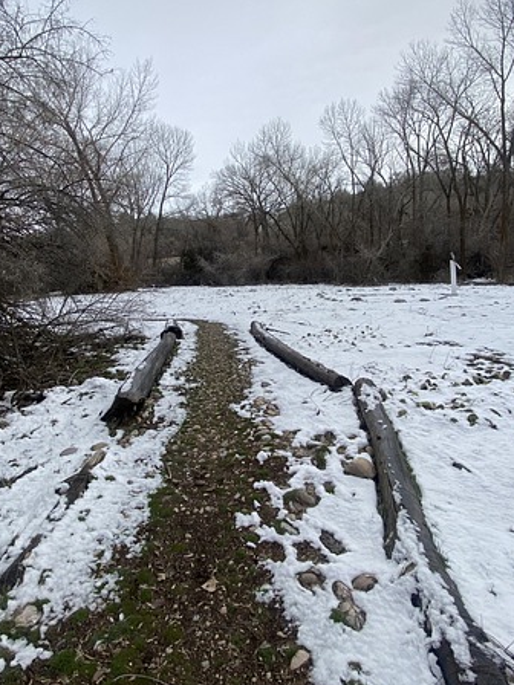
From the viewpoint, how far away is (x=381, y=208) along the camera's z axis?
1246 inches

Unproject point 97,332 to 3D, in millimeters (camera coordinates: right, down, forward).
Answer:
(-2912, -194, 7725)

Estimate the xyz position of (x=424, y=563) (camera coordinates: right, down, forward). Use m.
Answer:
(0.92, 1.22, 2.66)

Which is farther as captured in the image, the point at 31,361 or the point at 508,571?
the point at 31,361

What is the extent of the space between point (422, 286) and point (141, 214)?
19.6 meters

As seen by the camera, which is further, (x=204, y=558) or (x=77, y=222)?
(x=77, y=222)

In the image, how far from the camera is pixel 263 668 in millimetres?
2234

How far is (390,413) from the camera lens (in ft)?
15.9

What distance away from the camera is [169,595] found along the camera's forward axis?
8.65 feet

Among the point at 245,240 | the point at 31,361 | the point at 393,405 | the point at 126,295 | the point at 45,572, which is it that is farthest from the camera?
the point at 245,240

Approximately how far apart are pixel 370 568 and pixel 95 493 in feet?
6.99

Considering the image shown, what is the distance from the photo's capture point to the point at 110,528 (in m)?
3.18

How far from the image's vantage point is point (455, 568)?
2706 millimetres

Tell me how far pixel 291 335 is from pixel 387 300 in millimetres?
5952

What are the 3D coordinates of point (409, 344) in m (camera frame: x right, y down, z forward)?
(2.61, 0.01, 7.96)

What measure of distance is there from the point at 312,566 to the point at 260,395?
3.03m

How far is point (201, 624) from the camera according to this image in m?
2.46

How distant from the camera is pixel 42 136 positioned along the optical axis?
550cm

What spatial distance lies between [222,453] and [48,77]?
5.17 meters

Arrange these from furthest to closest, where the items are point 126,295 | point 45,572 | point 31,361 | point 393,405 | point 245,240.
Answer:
point 245,240
point 126,295
point 31,361
point 393,405
point 45,572

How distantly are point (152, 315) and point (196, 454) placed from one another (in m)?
8.42

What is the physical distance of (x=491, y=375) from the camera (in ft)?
19.3

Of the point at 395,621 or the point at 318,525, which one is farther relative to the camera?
the point at 318,525
